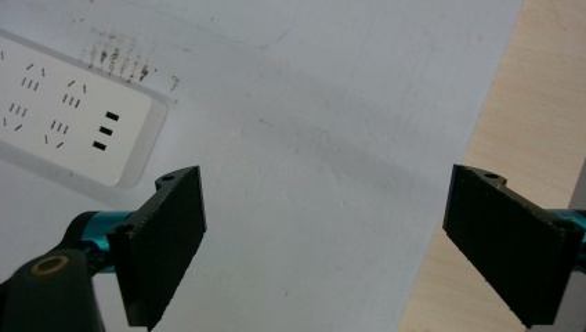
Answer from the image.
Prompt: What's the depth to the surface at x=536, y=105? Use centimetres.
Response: Roughly 27.4 cm from the viewpoint.

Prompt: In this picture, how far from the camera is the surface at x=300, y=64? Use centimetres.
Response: 28.4 cm, roughly.

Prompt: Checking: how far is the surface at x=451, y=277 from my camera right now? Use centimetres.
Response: I'd say 26.9 cm.

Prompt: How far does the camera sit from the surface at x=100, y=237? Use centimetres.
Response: Looks like 7.1 cm.

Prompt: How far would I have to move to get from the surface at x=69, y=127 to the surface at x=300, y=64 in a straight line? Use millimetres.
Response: It's about 214 mm.

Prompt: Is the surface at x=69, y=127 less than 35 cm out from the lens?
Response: yes

